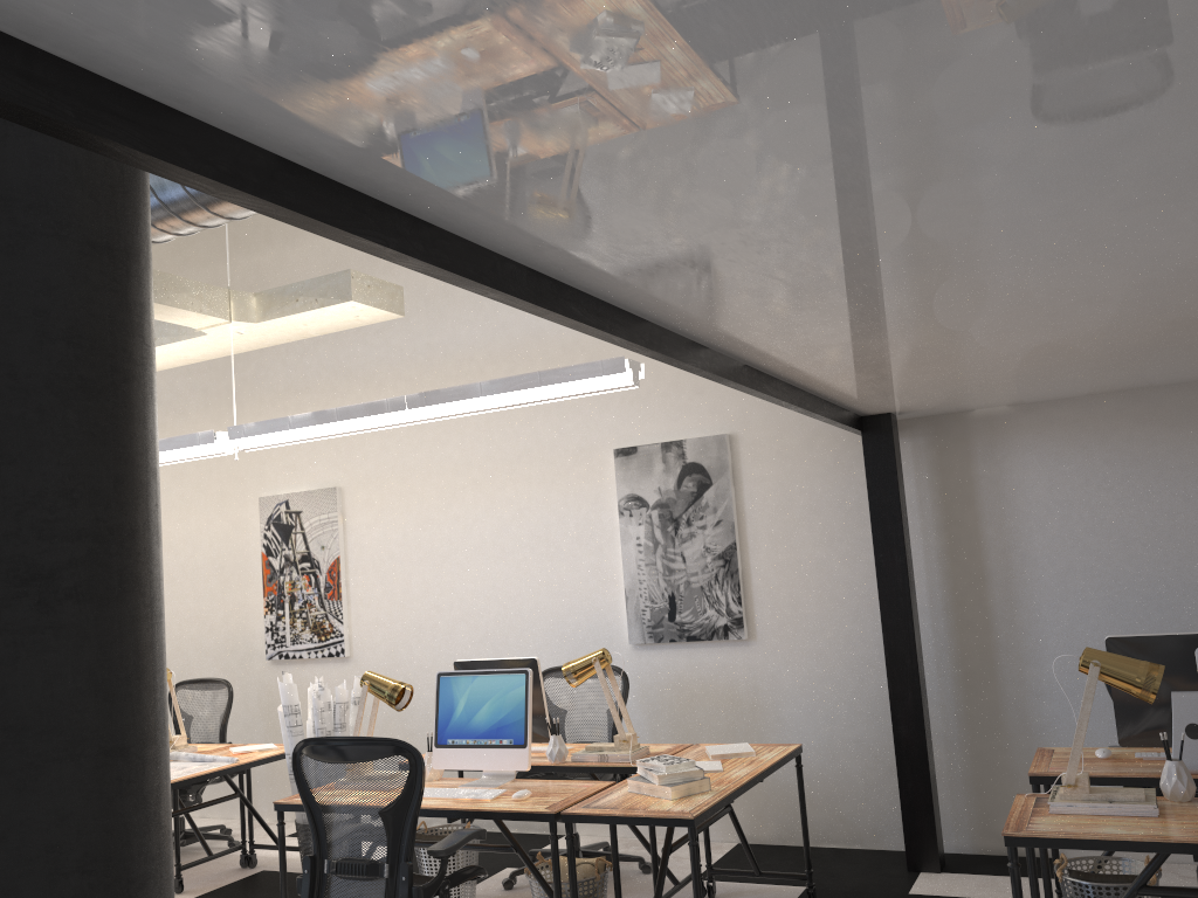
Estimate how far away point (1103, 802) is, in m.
3.27
